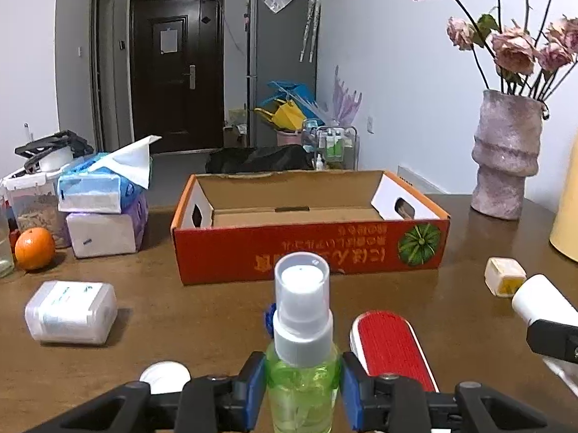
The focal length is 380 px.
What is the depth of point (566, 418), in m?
0.246
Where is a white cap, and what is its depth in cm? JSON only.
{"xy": [301, 319], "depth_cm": 11.6}
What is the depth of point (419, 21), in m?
1.256
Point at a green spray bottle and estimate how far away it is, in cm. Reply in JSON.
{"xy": [301, 367], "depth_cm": 12.7}
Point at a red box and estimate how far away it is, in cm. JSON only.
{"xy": [366, 222], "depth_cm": 41.7}
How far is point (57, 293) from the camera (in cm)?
31.6
